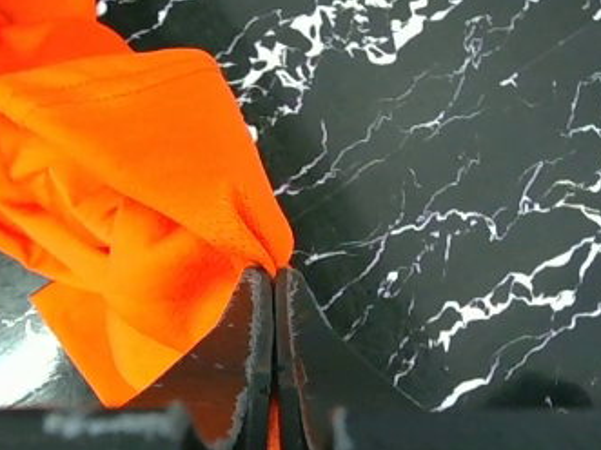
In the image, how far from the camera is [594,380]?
1.701 ft

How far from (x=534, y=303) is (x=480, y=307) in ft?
0.140

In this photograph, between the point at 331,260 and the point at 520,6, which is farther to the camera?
the point at 520,6

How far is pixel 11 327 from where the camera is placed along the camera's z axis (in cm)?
41.3

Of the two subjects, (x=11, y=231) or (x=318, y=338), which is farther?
(x=11, y=231)

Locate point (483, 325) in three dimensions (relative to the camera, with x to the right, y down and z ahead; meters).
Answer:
(0.125, 0.069, 0.495)

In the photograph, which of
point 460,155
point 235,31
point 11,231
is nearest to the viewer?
point 11,231

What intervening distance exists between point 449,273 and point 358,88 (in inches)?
5.49

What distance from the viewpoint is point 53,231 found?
0.363 meters

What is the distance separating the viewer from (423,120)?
0.484m

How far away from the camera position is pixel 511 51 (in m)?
0.502

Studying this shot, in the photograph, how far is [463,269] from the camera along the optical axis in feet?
1.611

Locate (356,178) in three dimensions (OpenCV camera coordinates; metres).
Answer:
(0.037, -0.031, 0.471)

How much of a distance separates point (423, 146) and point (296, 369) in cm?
40.7

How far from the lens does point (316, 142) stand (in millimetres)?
463

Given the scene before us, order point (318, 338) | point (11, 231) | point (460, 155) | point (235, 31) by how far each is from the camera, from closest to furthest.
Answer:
point (318, 338) → point (11, 231) → point (235, 31) → point (460, 155)

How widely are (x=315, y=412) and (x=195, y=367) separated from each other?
0.073 ft

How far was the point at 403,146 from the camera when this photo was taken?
0.480 meters

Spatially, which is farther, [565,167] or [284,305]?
[565,167]

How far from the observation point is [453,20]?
1.607 feet

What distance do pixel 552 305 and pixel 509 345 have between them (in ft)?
0.144

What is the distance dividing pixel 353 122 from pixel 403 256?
9.6 centimetres

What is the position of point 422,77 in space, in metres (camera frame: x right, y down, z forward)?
(0.083, -0.101, 0.484)
